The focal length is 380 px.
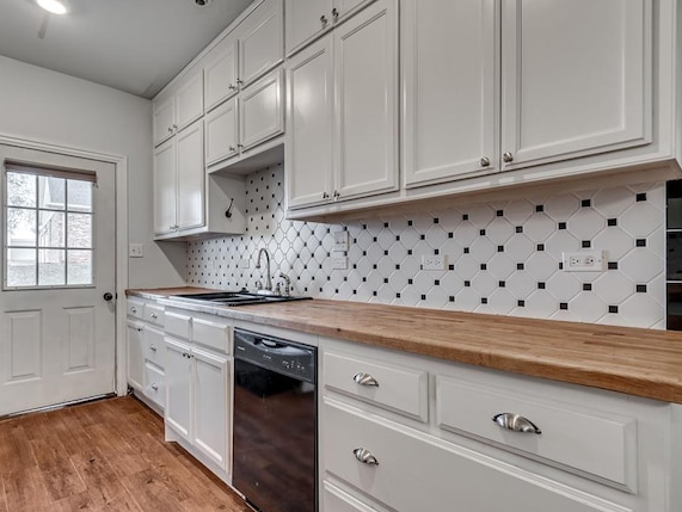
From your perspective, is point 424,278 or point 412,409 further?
point 424,278

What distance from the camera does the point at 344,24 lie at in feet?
5.67

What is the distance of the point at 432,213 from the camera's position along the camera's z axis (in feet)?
5.81

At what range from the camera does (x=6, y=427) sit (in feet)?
8.84

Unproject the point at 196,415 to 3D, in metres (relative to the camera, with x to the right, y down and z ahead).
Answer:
(-0.77, 0.86, 2.06)

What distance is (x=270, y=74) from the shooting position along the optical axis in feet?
7.06

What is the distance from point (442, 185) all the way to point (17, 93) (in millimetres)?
3323

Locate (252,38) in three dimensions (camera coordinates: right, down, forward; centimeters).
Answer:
(-51, -127, 230)

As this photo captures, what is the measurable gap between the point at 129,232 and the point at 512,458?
11.5 feet

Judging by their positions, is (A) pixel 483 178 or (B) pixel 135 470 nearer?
(A) pixel 483 178

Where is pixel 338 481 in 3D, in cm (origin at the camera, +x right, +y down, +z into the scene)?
(-1, 77, 129)

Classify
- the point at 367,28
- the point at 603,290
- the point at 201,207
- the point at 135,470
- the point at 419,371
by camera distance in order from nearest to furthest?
the point at 419,371 < the point at 603,290 < the point at 367,28 < the point at 135,470 < the point at 201,207

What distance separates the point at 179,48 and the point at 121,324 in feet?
7.42

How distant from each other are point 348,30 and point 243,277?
74.4 inches

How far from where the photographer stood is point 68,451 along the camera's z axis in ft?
7.64

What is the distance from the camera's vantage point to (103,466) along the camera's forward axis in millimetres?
2142

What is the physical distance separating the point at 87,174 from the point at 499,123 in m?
3.30

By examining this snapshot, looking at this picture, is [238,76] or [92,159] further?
[92,159]

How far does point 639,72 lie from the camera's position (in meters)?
0.97

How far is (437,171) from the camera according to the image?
4.61 feet

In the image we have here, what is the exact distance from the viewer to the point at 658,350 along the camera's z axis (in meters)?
0.89

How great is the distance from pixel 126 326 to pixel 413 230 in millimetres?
2784

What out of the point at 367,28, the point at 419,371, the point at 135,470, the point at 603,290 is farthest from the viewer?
the point at 135,470
